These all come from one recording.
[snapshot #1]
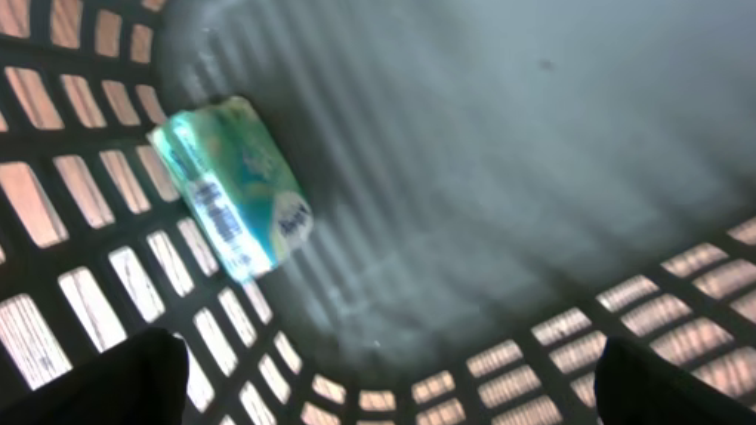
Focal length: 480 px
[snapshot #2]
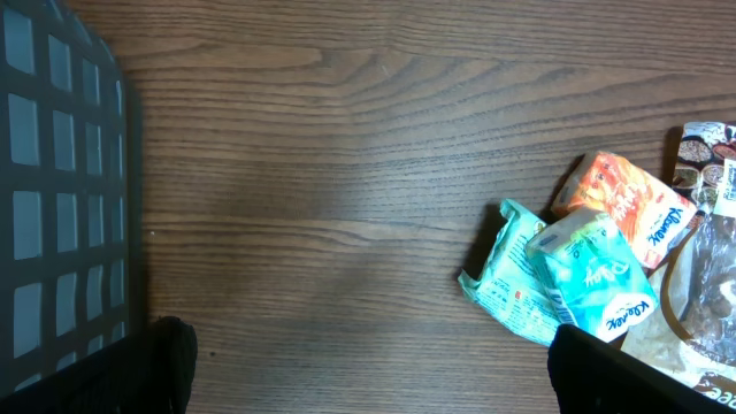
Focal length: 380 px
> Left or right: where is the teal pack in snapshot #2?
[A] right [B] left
A
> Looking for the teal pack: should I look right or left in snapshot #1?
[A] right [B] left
B
